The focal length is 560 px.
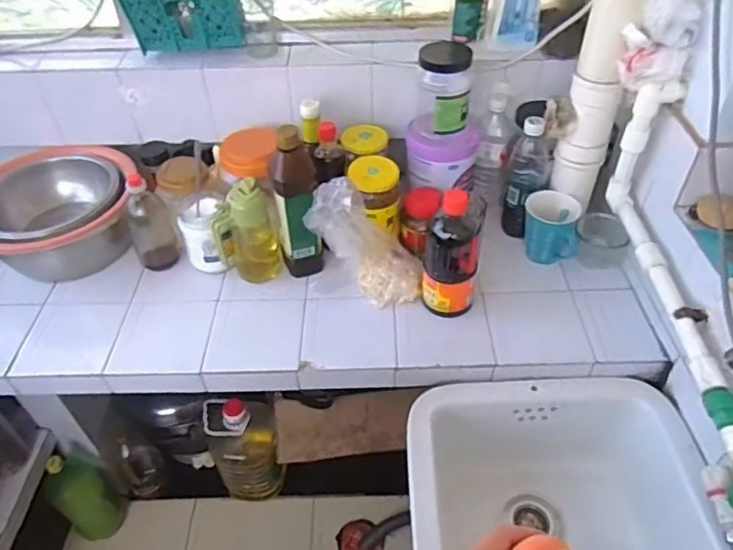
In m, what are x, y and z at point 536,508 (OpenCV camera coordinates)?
(0.276, 0.378, 0.915)

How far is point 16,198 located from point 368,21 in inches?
27.84

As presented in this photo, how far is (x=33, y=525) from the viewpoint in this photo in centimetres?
115.9

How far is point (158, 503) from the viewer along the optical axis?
1.429 metres

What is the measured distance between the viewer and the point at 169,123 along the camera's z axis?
3.451ft

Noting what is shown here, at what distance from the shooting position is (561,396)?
87.5 centimetres

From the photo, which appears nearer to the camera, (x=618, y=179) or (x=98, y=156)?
(x=618, y=179)

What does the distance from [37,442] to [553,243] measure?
3.648ft

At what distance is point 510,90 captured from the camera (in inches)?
39.98

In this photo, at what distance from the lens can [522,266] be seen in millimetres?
1021

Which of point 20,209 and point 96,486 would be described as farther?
point 96,486

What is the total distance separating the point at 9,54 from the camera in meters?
1.018

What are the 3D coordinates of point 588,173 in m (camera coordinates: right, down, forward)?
(0.381, -0.175, 0.969)

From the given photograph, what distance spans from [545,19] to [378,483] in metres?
1.105

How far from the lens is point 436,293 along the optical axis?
0.902 metres

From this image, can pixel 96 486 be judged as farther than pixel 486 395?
Yes

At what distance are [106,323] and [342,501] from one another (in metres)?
0.767

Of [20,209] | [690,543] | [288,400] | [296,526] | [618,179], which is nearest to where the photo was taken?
[690,543]

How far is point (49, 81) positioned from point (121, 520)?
102.5cm

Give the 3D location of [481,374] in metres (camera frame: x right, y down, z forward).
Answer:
(0.177, 0.153, 0.867)

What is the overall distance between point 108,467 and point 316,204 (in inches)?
36.10

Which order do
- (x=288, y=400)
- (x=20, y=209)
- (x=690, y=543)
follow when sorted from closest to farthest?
1. (x=690, y=543)
2. (x=20, y=209)
3. (x=288, y=400)

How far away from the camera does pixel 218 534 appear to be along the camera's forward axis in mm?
1386
